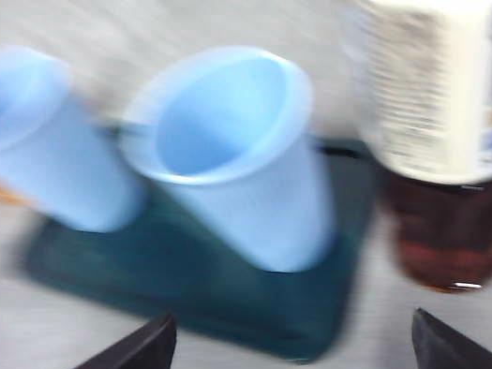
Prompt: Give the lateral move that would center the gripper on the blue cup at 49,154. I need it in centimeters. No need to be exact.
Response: 15 cm to the left

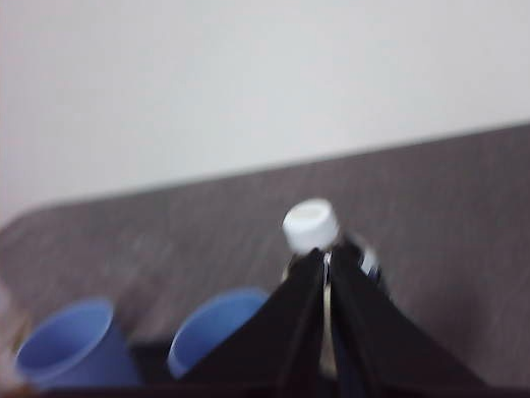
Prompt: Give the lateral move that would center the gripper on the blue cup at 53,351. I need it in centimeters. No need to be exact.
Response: 24 cm to the left

